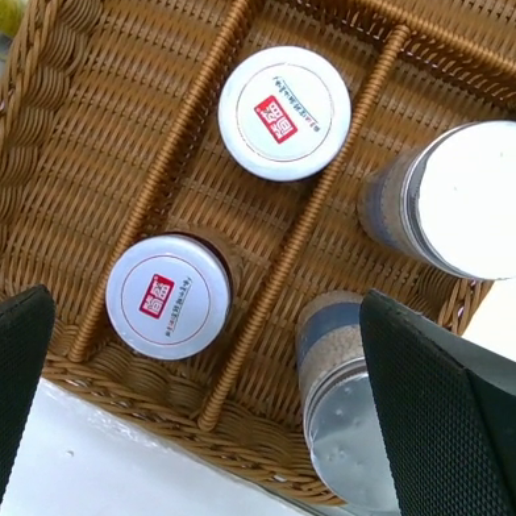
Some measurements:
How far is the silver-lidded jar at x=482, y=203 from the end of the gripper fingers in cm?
I estimate 10.5 centimetres.
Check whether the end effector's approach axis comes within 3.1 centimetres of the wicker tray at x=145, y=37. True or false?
false
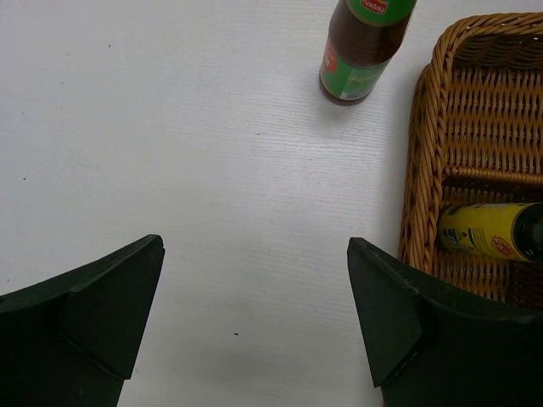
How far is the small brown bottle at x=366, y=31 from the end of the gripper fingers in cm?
I estimate 15.1 centimetres.
